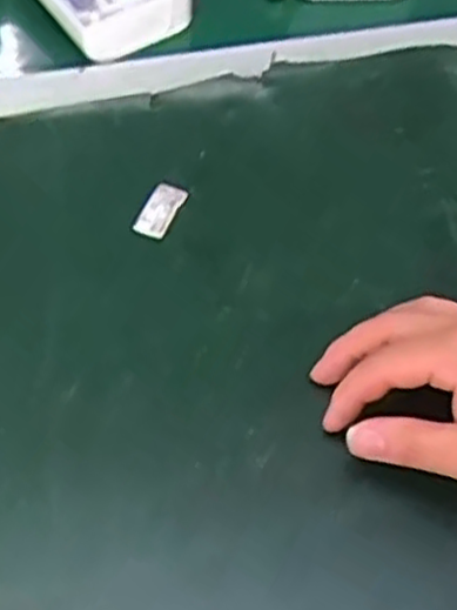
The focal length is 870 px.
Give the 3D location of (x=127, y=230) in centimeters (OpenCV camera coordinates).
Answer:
(-5.1, -3.7, 44.9)

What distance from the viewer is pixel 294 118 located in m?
0.493

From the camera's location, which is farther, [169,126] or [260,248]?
[169,126]

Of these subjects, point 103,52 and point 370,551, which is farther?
point 103,52

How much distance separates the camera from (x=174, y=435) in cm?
37.4

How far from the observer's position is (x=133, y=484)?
1.169 feet

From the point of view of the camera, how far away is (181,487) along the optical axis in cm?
35.7

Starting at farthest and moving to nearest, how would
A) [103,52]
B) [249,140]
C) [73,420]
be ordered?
[103,52] → [249,140] → [73,420]

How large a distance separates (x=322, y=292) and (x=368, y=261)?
29 millimetres

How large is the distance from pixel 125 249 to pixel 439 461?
0.194 m

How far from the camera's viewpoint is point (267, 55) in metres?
0.541

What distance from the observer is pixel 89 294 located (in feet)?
1.379

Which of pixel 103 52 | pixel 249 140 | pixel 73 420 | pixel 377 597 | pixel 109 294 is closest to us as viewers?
pixel 377 597

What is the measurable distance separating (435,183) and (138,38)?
20.1 centimetres

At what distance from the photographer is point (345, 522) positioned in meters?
0.346

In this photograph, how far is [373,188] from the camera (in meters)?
0.466

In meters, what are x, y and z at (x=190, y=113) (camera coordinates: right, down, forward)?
(-0.020, -0.104, 0.492)

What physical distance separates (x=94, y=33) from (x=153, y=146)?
91 millimetres

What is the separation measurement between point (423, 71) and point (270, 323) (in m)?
0.201

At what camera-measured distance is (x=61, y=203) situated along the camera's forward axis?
0.455 m

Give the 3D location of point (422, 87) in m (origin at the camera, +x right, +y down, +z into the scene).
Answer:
(0.112, -0.124, 0.511)

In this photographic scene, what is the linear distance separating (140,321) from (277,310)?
0.065 m
